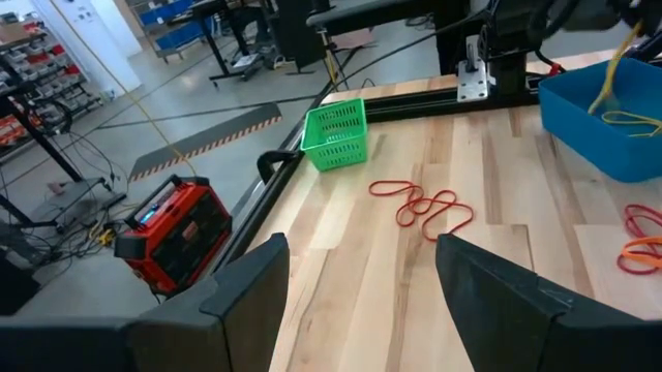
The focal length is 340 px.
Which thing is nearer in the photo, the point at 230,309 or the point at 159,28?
the point at 230,309

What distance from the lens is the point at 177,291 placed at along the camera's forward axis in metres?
1.58

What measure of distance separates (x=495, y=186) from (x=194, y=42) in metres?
6.77

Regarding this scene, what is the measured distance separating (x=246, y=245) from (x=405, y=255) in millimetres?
229

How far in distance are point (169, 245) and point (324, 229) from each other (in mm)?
1315

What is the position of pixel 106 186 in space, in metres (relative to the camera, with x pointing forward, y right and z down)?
(2.843, -1.950, -0.023)

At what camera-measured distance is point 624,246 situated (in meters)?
0.32

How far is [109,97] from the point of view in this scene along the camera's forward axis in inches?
206.13

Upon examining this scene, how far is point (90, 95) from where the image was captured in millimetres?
5043

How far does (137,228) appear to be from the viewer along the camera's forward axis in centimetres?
150.1

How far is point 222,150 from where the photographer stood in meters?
2.85

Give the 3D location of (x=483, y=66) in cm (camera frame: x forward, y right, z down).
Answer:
(66.4, 29.8, -24.4)

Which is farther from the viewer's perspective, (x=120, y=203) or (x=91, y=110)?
(x=91, y=110)

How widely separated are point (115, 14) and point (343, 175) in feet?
21.12

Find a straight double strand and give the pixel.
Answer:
[610,66]

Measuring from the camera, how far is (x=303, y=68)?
13.192ft

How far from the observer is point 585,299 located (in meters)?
0.07

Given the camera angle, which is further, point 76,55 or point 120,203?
point 76,55
